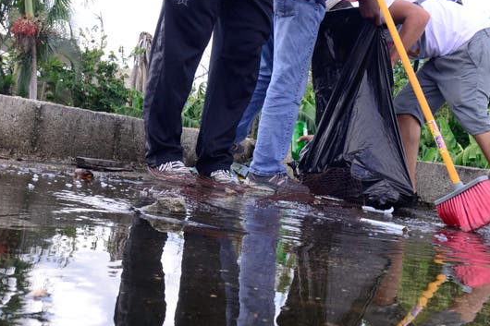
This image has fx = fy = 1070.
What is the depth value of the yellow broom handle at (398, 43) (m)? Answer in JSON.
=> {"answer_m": 4.153}
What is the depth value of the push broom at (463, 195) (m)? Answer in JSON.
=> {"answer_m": 3.983}
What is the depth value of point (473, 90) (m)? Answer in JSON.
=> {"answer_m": 4.488}
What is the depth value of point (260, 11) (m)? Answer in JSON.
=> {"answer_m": 3.783}
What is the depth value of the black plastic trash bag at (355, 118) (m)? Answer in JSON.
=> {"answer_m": 4.199}
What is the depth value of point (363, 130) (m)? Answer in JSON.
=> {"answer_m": 4.175}
